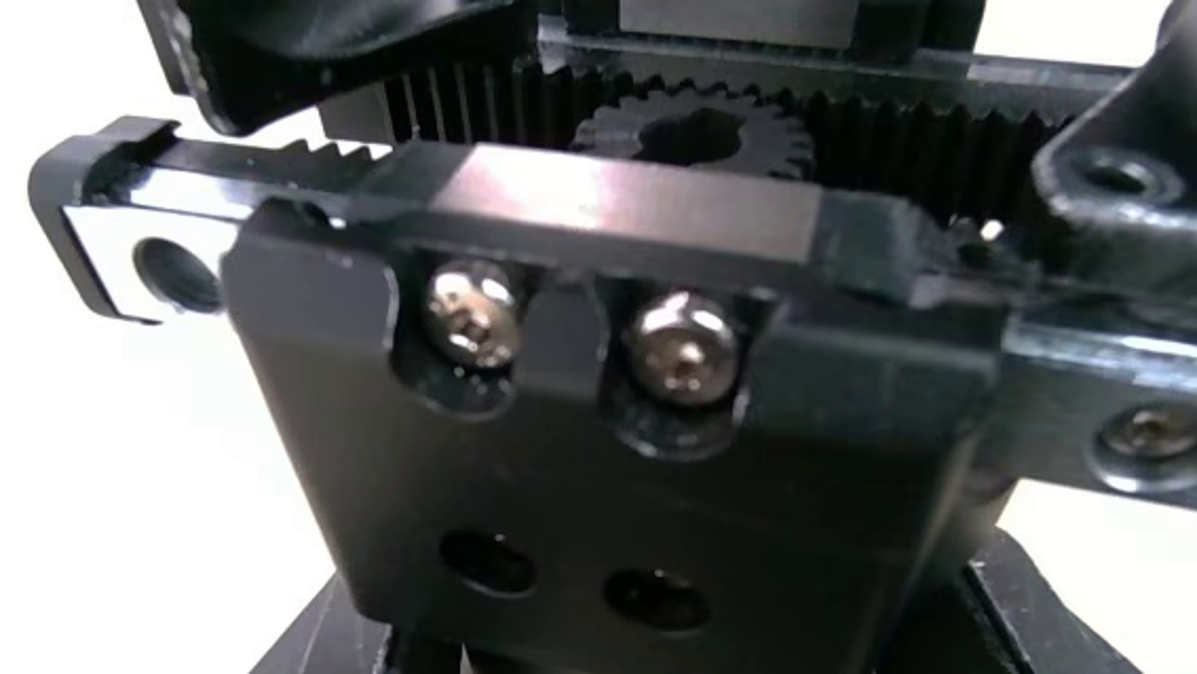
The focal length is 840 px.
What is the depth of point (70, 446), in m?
0.12
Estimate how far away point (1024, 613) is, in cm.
6.5
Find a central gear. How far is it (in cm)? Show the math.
Location: (729, 134)
Edge pixels: (591, 116), (811, 142)
Apparent size = sqrt((811 - 591)**2 + (142 - 116)**2) = 222 px
Actual size ~ 1.6 cm
Depth = focal length * actual size / apparent size = 840 * 1.6 / 222 = 6.1 cm
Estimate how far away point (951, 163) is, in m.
0.06
